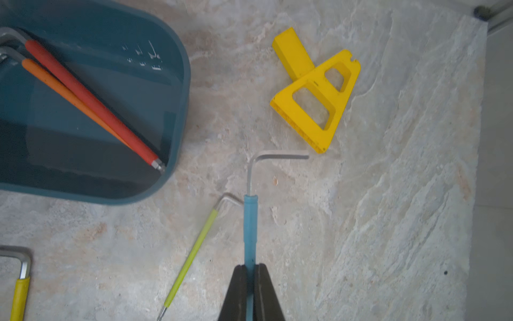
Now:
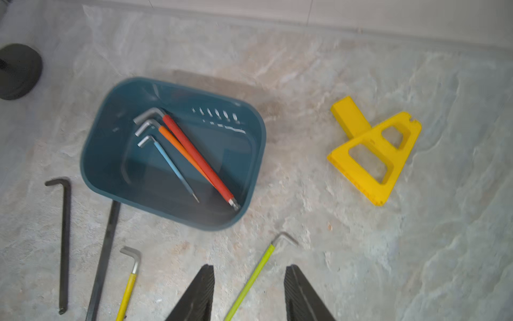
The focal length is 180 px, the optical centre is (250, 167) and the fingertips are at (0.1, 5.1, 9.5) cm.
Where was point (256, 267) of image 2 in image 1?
[198, 237]
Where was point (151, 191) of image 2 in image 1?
[32, 164]
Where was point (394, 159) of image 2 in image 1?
[336, 102]
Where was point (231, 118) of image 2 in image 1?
[142, 48]
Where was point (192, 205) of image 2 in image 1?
[102, 175]
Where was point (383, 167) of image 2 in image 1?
[325, 113]
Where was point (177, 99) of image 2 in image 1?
[46, 14]
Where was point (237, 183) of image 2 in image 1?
[163, 141]
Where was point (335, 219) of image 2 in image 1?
[280, 172]
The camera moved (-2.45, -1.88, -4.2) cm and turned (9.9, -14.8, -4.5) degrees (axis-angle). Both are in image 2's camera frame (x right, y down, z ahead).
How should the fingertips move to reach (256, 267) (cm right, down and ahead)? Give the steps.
Same point in image 1: (198, 237)
Lens distortion: small
Corrected for the turn = (198, 237) rotated by (-9.9, 14.8, 4.5) degrees = (237, 269)
Disparity in x = 237 - 256 = -19 px
Pixels from centre = 237 - 250 = -13 px
Depth = (focal length × move right - pixels from centre × move ahead) / disparity = (180 × (-2.45) - (-13) × (-4.2)) / (-19) = (-441 - 54.6) / (-19) = -495.6 / (-19) = 26.1 cm
Right of the camera ≈ 1.0 cm
Down from the camera ≈ 13.6 cm
Offset = (right, down, depth) - fingertips = (1.0, 13.6, 26.1) - (0.1, 5.1, 9.5) = (0.9, 8.5, 16.6) cm
Is that point where the fingertips would close? no
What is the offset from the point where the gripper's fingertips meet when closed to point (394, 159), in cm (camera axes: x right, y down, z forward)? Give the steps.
Same point in image 1: (336, 102)
Lens distortion: small, but non-square pixels can throw off triangulation
Estimated depth ≈ 25.5 cm
Right of the camera = (x - centre x) × depth / focal length = (394 - 250) × 25.5 / 180 = 20.4 cm
Down from the camera = (y - centre y) × depth / focal length = (159 - 167) × 25.5 / 180 = -1.1 cm
Offset = (right, down, depth) - fingertips = (20.4, -1.1, 25.5) - (0.1, 5.1, 9.5) = (20.3, -6.2, 16.0) cm
Is that point where the fingertips would close? no
